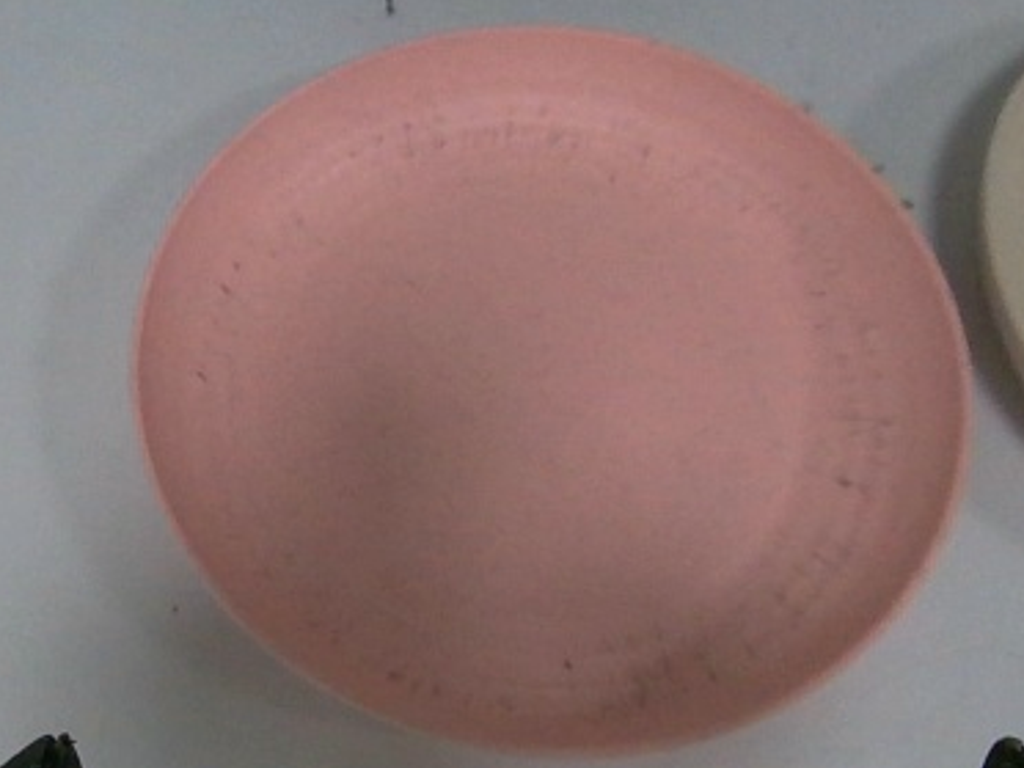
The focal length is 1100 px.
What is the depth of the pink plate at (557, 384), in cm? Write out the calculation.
Real size ≈ 22.3 cm
Edge pixels: (136, 389), (964, 389)
Apparent size = 964 - 136 = 828 px
Distance from the camera = focal length · real size / apparent size = 1100 · 22.3 / 828 = 29.6 cm
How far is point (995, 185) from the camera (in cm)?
31.7
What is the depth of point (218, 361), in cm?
31.2
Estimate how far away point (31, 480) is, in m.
0.32
